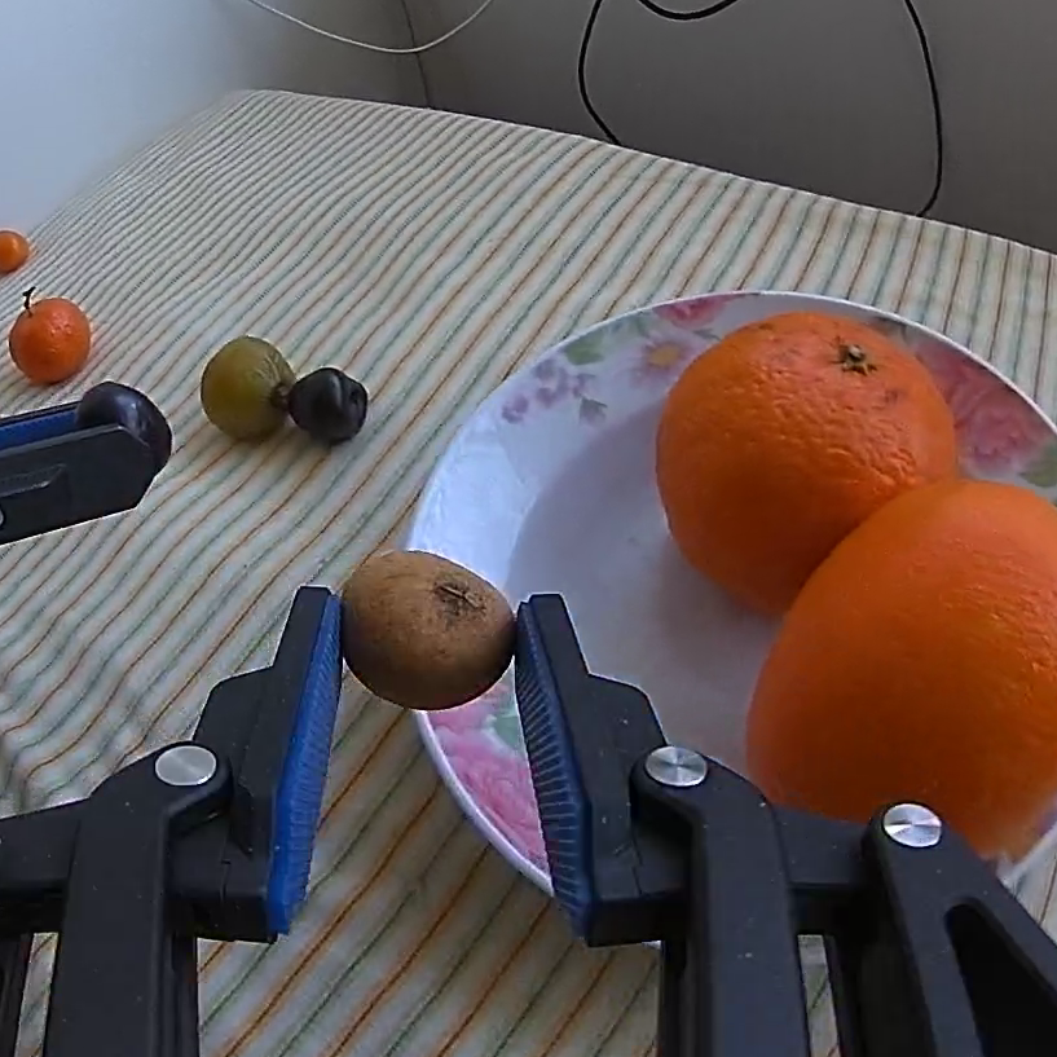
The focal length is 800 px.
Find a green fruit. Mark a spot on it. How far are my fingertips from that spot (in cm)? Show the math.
Where the fingertips would meet: at (424, 635), depth ≈ 12.9 cm
Green fruit: at (245, 387), depth ≈ 26.3 cm
Ahead = object depth - fingertip depth = 26.3 - 12.9 = 13.4 cm
Right of the fingertips ≈ -5.9 cm
Down from the fingertips ≈ -4.6 cm
Straight-line distance = √(ahead² + right² + down²) = √(13.4² + (-5.9)² + (-4.6)²) = 15.3 cm
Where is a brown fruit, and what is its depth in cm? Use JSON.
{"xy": [424, 626], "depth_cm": 11.2}
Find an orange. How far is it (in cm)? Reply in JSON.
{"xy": [798, 422], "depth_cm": 15.0}
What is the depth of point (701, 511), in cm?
16.5
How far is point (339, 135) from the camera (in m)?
0.42
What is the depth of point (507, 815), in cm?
14.1
